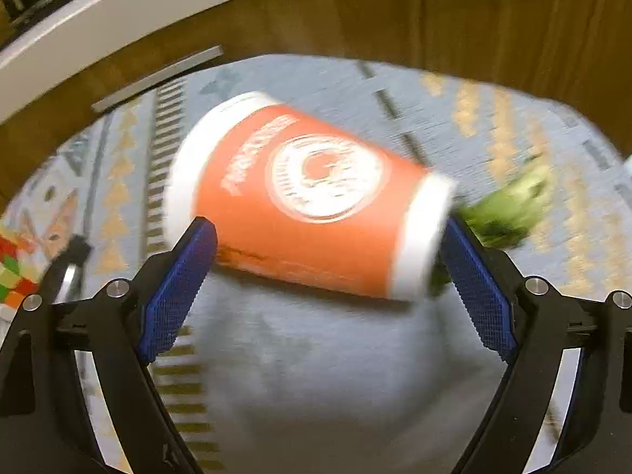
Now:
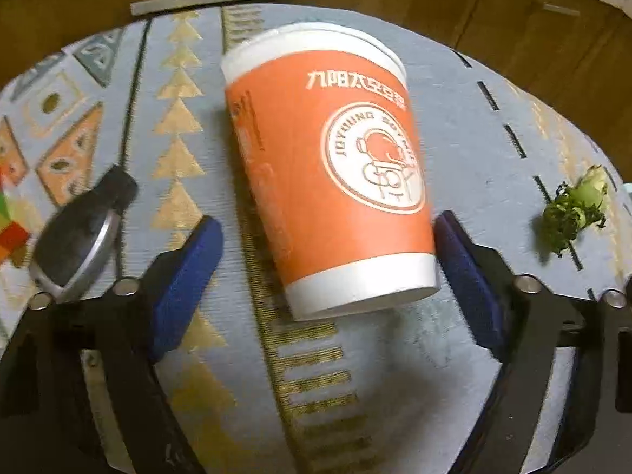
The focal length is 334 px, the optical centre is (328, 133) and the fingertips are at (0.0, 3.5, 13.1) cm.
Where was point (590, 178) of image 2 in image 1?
[518, 177]
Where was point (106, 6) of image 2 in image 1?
[77, 111]
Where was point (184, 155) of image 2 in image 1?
[117, 221]
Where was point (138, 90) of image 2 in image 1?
[97, 175]
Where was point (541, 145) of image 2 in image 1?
[459, 145]
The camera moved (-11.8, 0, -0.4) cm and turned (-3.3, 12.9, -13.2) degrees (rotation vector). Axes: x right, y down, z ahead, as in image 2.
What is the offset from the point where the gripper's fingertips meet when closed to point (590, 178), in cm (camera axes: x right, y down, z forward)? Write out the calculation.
Match in image 1: (518, 177)
Lens distortion: too large to triangulate
Estimated depth ≈ 16.8 cm
Right of the camera ≈ 17.2 cm
Down from the camera ≈ 3.0 cm
Offset = (right, down, depth) - fingertips = (17.2, 3.0, 16.8) - (0.0, 3.5, 13.1) = (17.2, -0.5, 3.7) cm
Between the fingers? no
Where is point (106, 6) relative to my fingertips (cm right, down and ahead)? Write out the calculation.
Match in image 1: (77, 111)
Lens distortion: too large to triangulate
Estimated depth ≈ 20.4 cm
Right of the camera ≈ -17.3 cm
Down from the camera ≈ -9.9 cm
Offset = (right, down, depth) - fingertips = (-17.3, -9.9, 20.4) - (0.0, 3.5, 13.1) = (-17.3, -13.4, 7.3) cm
Between the fingers? no
